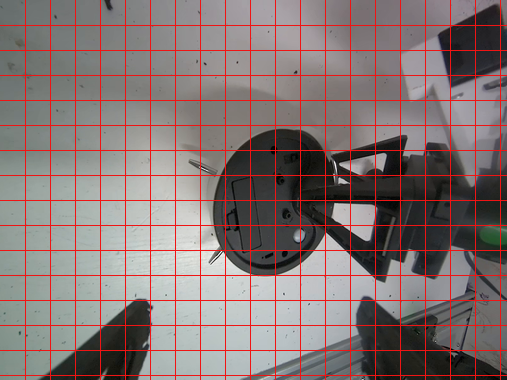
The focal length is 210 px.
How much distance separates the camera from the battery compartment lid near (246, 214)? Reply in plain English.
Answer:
Looks like 167 millimetres.
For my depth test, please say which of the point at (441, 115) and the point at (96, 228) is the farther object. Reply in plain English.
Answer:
I'd go with the point at (96, 228).
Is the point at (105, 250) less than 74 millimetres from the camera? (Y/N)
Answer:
N
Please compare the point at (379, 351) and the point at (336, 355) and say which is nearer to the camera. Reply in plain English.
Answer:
It's the point at (379, 351).
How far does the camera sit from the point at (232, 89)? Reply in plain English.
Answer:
It's 197 millimetres away.
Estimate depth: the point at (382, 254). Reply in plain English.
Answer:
132 millimetres.
